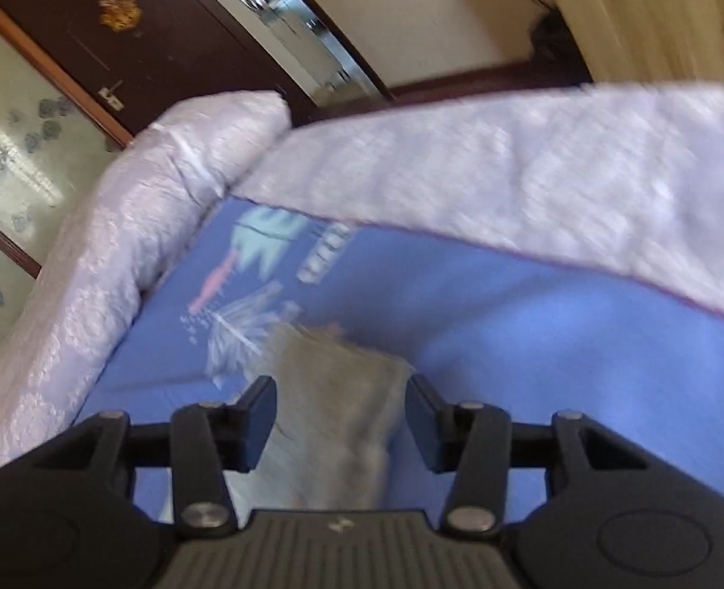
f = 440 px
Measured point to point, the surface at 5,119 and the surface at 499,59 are 79.1 inches apart.
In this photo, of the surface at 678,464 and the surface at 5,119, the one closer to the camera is the surface at 678,464.
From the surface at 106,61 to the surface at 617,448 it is 96.4 inches.
